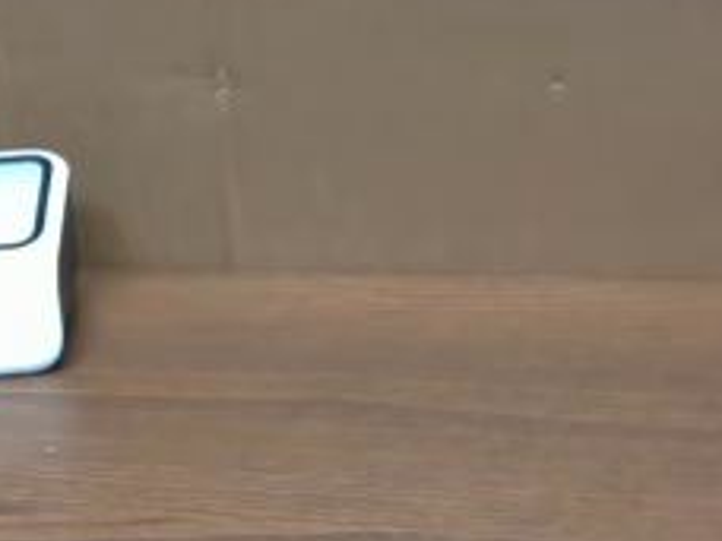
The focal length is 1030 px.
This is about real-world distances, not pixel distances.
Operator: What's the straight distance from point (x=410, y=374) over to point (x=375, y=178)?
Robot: 14.1 centimeters
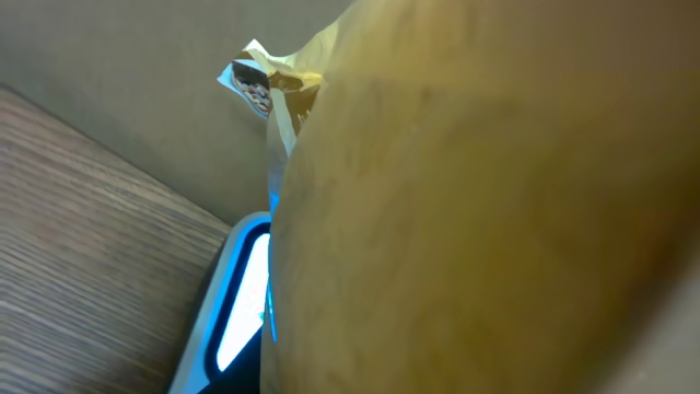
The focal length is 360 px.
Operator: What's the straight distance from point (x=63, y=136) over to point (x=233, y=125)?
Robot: 13.1 centimeters
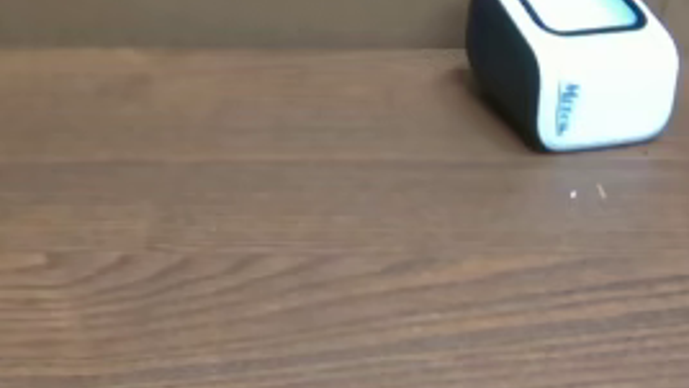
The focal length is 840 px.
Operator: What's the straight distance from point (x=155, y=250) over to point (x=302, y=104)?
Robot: 17.8 centimeters
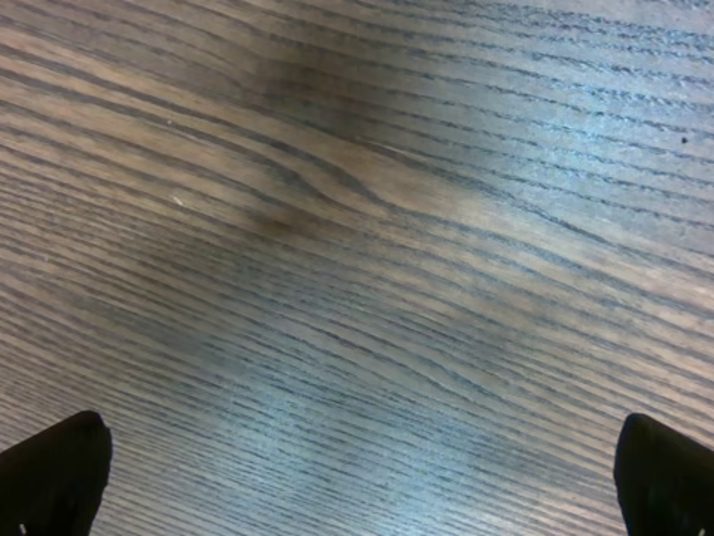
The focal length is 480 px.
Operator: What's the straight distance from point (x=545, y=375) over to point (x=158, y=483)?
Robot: 13.5 centimeters
